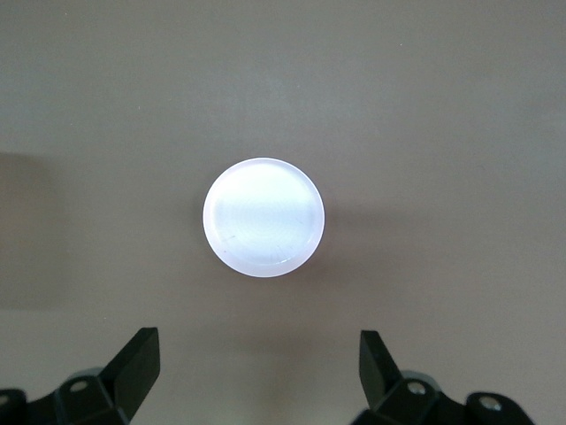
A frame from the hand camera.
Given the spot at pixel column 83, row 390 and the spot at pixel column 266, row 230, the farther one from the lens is the spot at pixel column 266, row 230.
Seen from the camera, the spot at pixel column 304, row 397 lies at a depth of 59.2 cm.
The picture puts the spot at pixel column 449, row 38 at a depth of 49.1 cm.
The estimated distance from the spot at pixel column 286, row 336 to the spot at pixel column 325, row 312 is 7.5 cm.
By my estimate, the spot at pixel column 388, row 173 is 52.6 cm from the camera.
